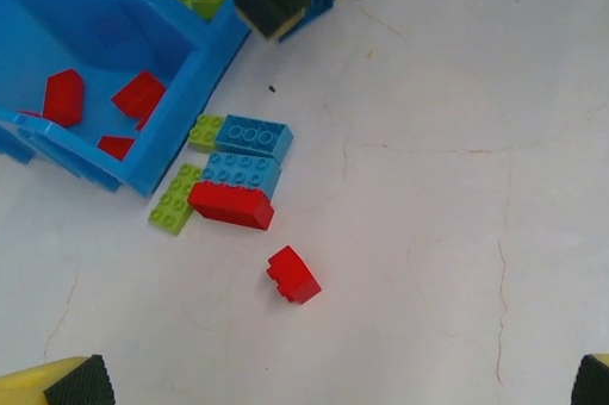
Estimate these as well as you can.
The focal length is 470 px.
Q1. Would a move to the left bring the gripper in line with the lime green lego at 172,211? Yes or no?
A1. yes

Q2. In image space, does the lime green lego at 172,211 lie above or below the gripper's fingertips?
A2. Above.

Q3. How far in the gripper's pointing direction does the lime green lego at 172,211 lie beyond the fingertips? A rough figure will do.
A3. Approx. 30 centimeters.

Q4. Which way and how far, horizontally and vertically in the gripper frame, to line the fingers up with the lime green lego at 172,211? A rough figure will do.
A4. Left by 14 centimeters, down by 11 centimeters.

